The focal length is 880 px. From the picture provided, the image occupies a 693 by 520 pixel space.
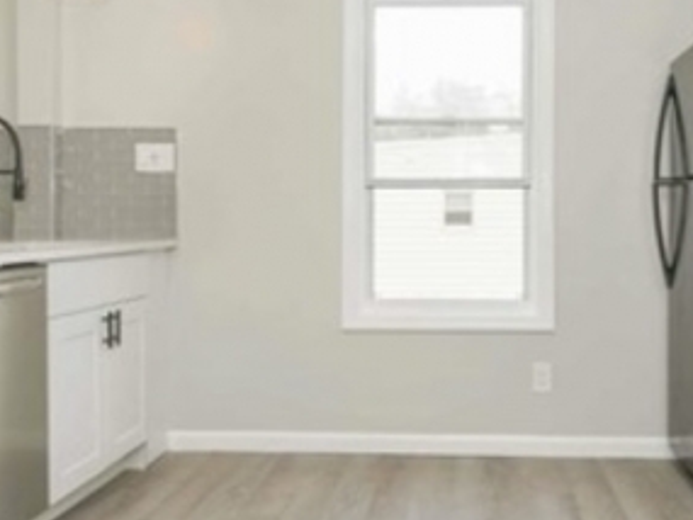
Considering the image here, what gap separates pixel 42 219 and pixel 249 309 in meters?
0.96

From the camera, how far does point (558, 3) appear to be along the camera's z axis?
351cm

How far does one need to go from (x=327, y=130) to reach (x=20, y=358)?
60.1 inches

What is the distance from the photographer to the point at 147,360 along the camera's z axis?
12.2 ft

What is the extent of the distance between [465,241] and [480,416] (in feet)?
2.41

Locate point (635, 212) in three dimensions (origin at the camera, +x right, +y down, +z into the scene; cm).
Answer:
(121, -20, 353)

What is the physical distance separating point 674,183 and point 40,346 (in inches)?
88.4

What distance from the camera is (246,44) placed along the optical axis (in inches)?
147

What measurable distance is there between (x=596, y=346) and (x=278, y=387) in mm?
1348

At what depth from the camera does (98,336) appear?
3.31 m

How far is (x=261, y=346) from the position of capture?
12.6ft

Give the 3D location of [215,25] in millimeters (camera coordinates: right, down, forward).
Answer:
(-545, -1012, 3751)

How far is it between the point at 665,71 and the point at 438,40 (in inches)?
38.4

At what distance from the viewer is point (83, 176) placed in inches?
153

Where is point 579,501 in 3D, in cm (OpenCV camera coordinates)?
(84, 84, 312)

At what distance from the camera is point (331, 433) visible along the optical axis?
3808 mm

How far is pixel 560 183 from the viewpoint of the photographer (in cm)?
358

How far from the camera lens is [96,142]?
387cm
